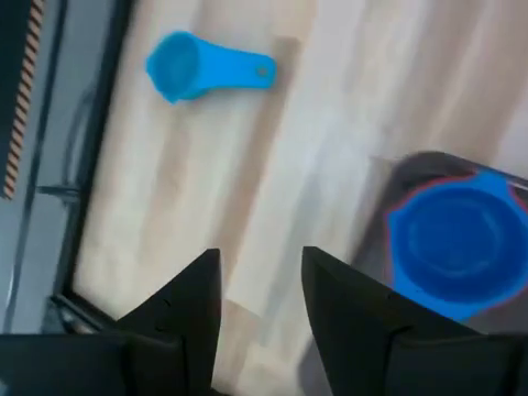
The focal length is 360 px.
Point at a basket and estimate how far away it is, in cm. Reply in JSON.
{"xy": [422, 169], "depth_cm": 22.5}
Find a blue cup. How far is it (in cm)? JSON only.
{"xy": [463, 244], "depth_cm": 26.6}
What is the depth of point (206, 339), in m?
0.078
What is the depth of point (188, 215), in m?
0.402
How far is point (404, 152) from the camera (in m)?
0.296
